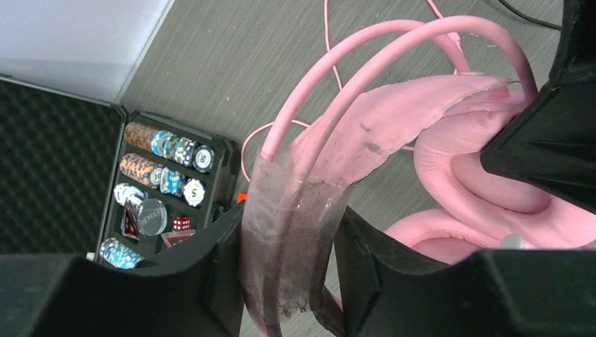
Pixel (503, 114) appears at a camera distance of 15.0cm.
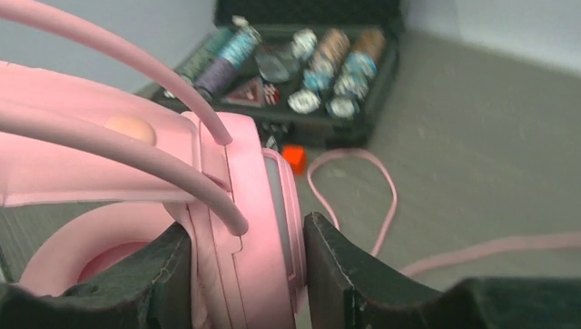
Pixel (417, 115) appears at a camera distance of 53.8cm.
